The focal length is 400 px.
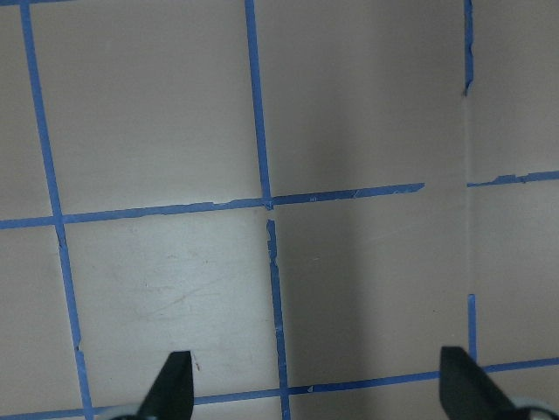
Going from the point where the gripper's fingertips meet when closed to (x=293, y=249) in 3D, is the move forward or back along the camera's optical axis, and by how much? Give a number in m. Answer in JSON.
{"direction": "forward", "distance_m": 0.324}

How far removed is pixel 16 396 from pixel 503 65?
70.2 cm

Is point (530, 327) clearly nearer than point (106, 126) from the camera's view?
No

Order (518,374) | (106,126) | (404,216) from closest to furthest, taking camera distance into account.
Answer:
(106,126) < (404,216) < (518,374)

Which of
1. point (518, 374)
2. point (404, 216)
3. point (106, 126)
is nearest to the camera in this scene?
point (106, 126)

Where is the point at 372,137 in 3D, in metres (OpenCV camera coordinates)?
(0.106, -0.086, 0.472)

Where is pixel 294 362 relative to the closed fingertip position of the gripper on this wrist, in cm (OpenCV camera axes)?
(0.4, 13.0, 34.2)

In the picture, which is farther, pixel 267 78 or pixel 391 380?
pixel 391 380

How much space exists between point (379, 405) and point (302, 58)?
0.436 meters

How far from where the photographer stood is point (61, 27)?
17.24 inches

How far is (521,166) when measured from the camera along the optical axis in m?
0.487

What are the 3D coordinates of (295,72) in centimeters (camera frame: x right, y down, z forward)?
(1.6, -15.7, 45.8)

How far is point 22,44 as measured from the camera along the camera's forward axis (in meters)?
0.438

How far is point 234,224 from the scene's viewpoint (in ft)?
1.563

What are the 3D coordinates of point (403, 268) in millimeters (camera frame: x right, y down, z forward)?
(148, 69, 494)

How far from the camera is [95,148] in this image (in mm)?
456

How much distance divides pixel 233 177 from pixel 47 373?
326 millimetres

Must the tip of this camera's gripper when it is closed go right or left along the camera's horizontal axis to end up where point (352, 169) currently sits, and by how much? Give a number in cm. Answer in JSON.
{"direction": "right", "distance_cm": 7.0}

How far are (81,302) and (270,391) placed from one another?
25.3 centimetres

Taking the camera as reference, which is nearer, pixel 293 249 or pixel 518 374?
pixel 293 249

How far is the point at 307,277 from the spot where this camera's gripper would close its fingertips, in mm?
330

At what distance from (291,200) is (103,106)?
23.6 centimetres

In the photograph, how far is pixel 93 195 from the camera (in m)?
0.463

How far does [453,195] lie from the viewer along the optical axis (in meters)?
0.486

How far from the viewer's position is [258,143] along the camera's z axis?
466mm

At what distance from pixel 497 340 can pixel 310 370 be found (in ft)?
0.790

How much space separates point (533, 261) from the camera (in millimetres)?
503
